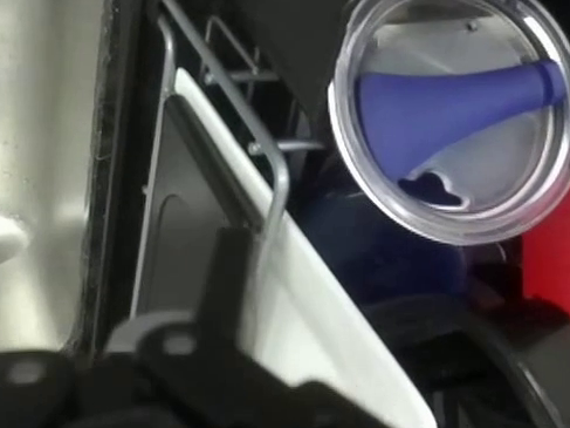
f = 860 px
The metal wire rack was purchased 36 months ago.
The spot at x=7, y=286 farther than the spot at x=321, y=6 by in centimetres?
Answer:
The spot at x=7, y=286 is farther by 32.4 centimetres.
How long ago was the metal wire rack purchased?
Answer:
The metal wire rack was purchased 36 months ago.
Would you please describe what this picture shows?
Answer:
The picture shows a close view of a metal wire rack holding a white, flat-sided item and a dark panel, with a round transparent lid bearing a blue piece, a red object and a shiny metallic surface nearby, and dark gripper parts along the bottom edge.
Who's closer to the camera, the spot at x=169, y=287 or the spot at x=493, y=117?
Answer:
The spot at x=493, y=117, it seems.
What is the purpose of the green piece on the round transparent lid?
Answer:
The piece on the round transparent lid is blue, not green, and it may serve as a sliding closure.
